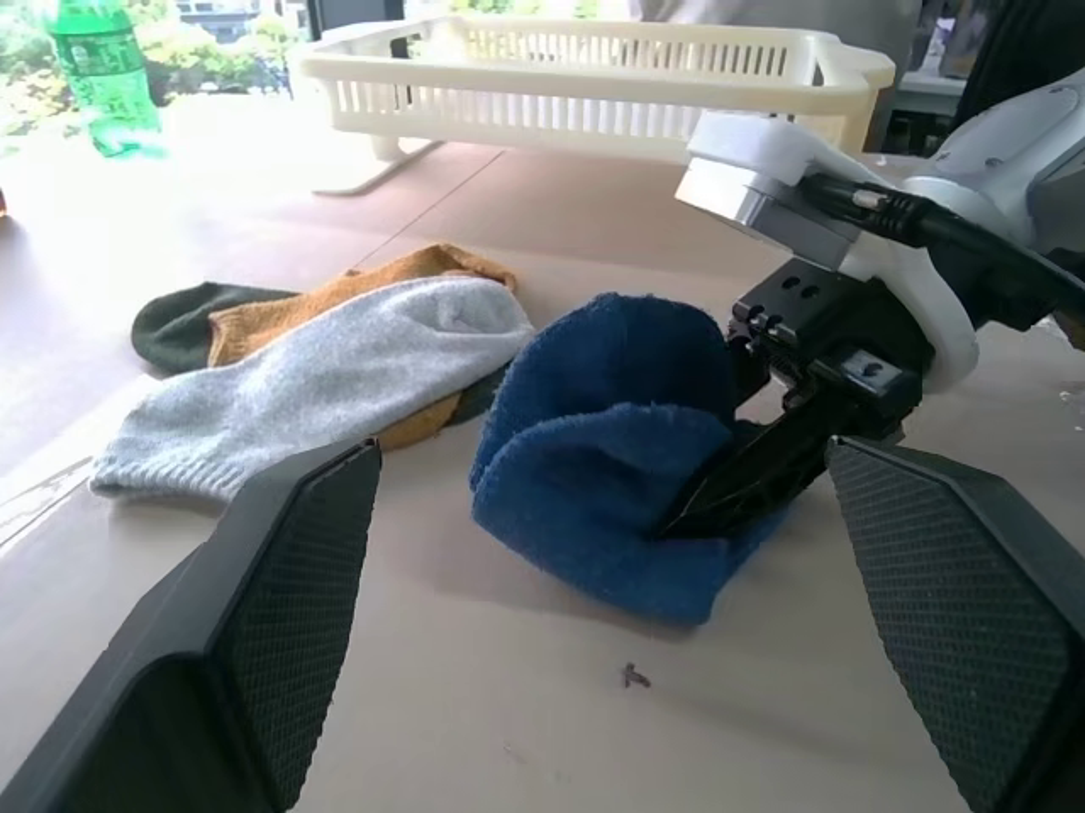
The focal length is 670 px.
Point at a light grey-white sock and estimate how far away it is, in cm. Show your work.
Position in the image: (404, 346)
Edges: (92, 487), (512, 297)
Apparent size = √((512 − 92)² + (487 − 297)²) = 461 px
Real size ≈ 17.9 cm
Depth = focal length × real size / apparent size = 670 × 17.9 / 461 = 26.0 cm
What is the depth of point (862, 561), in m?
0.09
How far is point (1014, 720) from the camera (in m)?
0.06
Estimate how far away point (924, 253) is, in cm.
17.8
